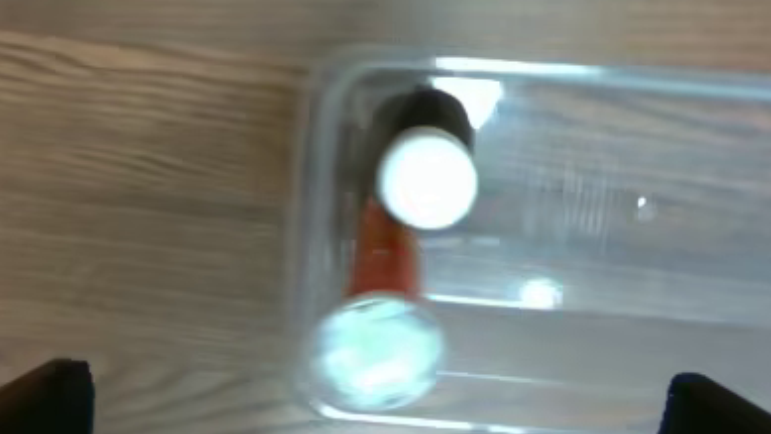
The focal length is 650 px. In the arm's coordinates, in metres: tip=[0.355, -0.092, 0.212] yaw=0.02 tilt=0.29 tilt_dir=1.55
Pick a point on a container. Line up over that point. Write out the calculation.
Container: pixel (732, 226)
Going straight down, the gripper lands at: (369, 164)
Offset right in the picture ~ 0.180 m
Offset up in the picture ~ -0.030 m
Picture right, in the arm's axes = (cos(yaw), sin(yaw)) = (cos(0.02), sin(0.02)) = (1.000, 0.020)
Picture up, in the arm's axes = (-sin(yaw), cos(yaw)) = (-0.020, 1.000)
Move = offset right * picture right + offset up * picture up = 0.180 * (1.000, 0.020) + (-0.030) * (-0.020, 1.000) = (0.181, -0.026) m
Target = tip + move = (0.355, -0.092) + (0.181, -0.026) = (0.536, -0.118) m
Length of the move = sqrt(0.181**2 + (-0.026)**2) = 0.183 m
Lined up before moving (within 0.02 m)? 0.183 >= 0.02, so no
